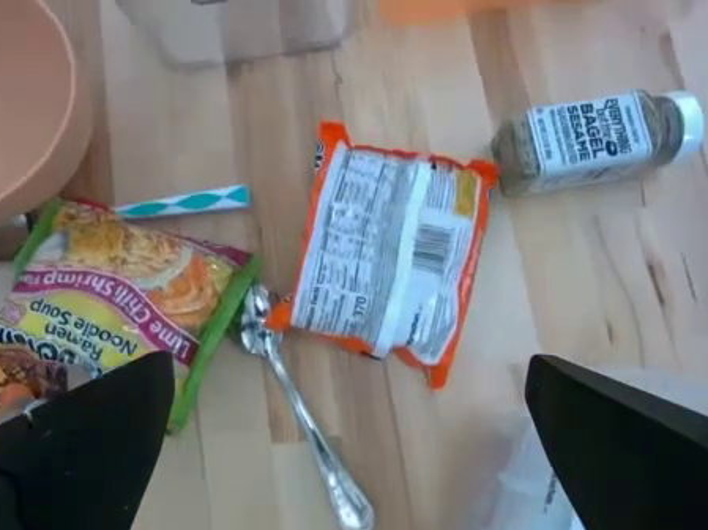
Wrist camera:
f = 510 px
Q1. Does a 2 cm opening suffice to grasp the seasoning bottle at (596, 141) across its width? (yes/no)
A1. No.

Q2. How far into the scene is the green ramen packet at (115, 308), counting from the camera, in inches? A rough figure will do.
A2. 12 in.

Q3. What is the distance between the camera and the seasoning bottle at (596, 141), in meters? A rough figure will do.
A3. 0.30 m.

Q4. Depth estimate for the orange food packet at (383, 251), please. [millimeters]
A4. 301 mm.

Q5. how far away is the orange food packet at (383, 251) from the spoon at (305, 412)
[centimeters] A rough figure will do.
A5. 11 cm.

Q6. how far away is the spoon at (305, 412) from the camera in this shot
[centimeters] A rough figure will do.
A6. 32 cm.

